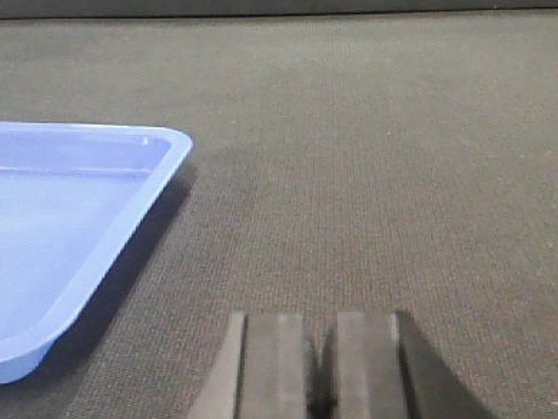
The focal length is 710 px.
Along the camera's viewing axis, the point at [555, 53] is 73.3 cm out.
As the crow flies, the point at [193, 3] to the point at [185, 269] is 63.1 cm.
The depth of the point at [286, 173] is 50.7 cm.
The point at [451, 168] sits 49.9 cm from the camera.
The additional distance from the camera to the point at [193, 3], beyond the point at [475, 302], is 59.0 cm.
The camera is separated from the point at [206, 289] by 37.8 cm.
The camera is separated from the point at [185, 269] by 39.7 cm.
Taking depth into account, the point at [451, 168] and the point at [286, 173] are 11.8 cm apart.
